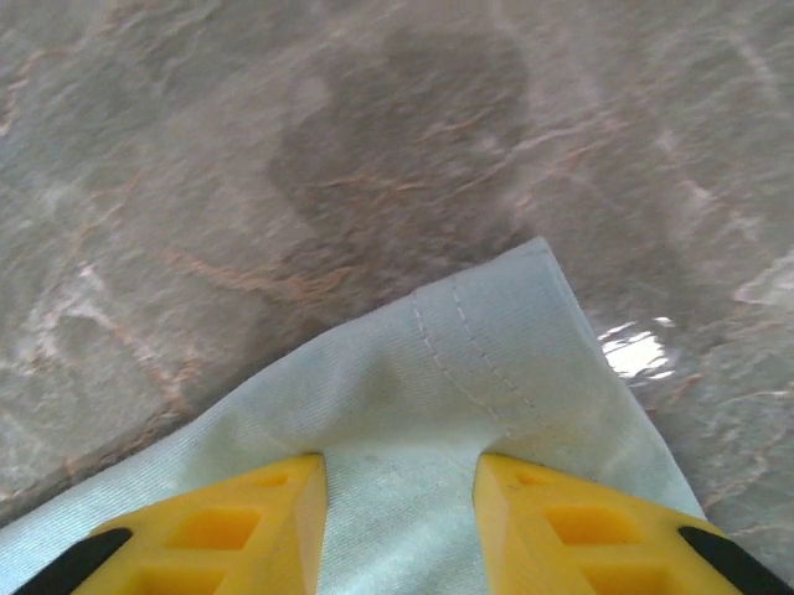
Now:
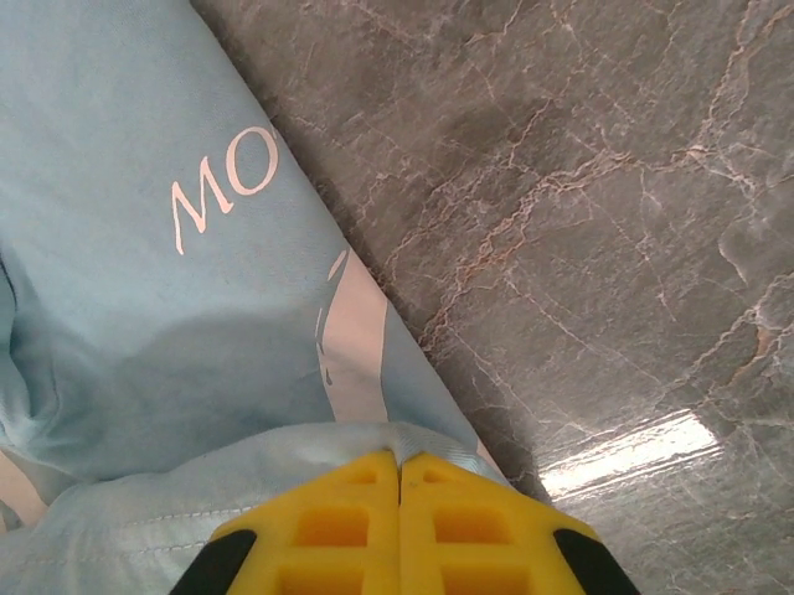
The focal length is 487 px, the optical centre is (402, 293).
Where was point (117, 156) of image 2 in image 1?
out of view
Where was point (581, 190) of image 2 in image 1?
out of view
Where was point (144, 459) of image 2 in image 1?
out of view
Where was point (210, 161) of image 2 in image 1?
out of view
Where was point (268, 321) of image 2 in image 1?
out of view
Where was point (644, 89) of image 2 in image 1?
out of view
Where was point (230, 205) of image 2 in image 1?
out of view
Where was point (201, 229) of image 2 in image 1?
out of view
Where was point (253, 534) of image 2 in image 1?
on the gripper
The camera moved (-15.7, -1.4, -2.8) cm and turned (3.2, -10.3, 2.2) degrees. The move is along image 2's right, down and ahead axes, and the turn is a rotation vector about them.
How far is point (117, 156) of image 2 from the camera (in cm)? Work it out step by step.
In image 1: out of view, so can't triangulate
Estimated depth ≈ 12.9 cm
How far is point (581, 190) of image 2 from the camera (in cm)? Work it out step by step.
In image 1: out of view, so can't triangulate
Estimated depth ≈ 12.2 cm
